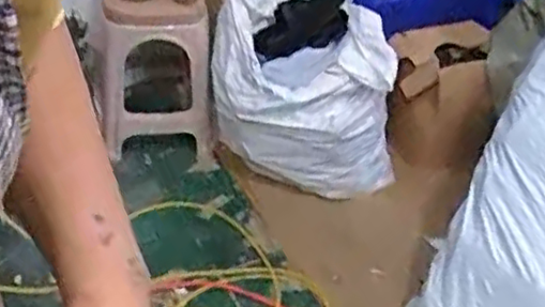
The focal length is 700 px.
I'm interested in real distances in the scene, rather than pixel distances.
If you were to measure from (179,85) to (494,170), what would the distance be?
951 millimetres

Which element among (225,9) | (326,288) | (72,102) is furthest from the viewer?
(225,9)

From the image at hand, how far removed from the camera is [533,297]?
4.476ft

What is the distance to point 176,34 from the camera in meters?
1.951

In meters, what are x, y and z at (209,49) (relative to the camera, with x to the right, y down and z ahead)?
(-0.173, -0.284, 1.912)

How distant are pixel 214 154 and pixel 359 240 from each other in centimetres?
47.3

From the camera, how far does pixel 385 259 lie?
190.7cm

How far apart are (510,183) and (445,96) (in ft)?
1.800

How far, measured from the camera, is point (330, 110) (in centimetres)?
189.4

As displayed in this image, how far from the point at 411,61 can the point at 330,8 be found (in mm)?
299

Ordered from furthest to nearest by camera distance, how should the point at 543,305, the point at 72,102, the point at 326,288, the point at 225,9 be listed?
the point at 225,9
the point at 326,288
the point at 543,305
the point at 72,102

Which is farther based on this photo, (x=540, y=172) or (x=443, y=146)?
(x=443, y=146)

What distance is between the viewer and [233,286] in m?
1.680

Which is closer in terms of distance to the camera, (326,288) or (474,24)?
(326,288)

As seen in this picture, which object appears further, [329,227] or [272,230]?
[329,227]

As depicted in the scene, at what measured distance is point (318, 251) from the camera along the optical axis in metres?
1.739

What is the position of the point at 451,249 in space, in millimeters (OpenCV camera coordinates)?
(375, 202, 1460)

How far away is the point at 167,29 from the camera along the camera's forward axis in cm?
196.2

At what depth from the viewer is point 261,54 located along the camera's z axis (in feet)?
5.857

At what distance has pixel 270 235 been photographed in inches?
70.42

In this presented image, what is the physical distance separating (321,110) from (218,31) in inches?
13.70

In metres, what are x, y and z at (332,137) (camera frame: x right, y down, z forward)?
(0.164, -0.044, 1.902)

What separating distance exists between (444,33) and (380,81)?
36.4 cm
